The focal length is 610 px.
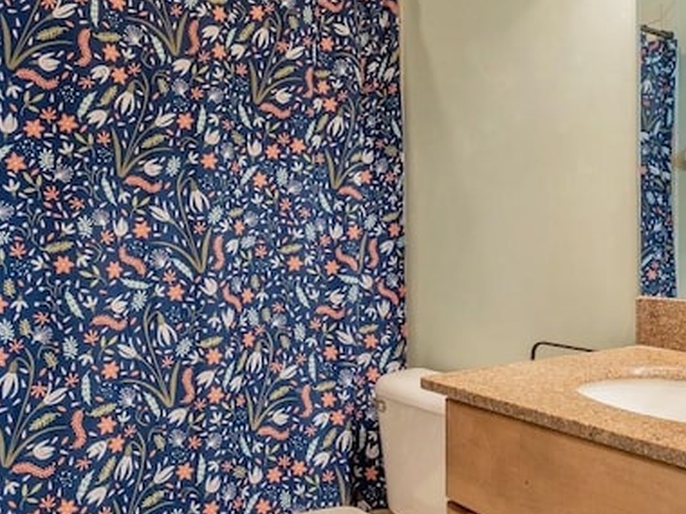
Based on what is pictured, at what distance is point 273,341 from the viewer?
161cm

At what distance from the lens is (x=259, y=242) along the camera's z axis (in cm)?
159

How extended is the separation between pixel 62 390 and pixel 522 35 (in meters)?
1.33

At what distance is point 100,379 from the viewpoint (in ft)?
4.69

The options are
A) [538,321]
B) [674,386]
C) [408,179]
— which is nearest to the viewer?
[674,386]

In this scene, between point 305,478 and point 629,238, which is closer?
point 629,238

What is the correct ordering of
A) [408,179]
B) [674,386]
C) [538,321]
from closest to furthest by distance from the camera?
[674,386] → [538,321] → [408,179]

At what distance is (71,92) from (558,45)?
3.59ft

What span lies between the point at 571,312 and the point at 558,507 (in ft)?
2.19

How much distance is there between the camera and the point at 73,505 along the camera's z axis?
55.3 inches

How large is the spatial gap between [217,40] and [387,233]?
2.23 ft

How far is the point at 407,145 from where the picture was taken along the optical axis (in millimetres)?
1834

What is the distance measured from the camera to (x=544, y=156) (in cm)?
139

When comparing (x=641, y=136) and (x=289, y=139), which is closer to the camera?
(x=641, y=136)

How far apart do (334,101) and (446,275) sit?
22.5 inches

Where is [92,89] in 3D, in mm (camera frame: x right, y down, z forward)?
(-556, -376, 1425)

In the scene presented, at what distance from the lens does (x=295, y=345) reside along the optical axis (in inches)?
64.3

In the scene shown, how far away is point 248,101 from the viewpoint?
1579 mm

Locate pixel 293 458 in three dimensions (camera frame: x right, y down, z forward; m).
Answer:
(-0.13, 0.53, 1.62)

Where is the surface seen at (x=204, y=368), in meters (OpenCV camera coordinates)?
(-0.33, 0.27, 1.52)

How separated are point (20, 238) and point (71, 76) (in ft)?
1.23

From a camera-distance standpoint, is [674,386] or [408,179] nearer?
[674,386]

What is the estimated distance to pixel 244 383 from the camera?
61.8 inches
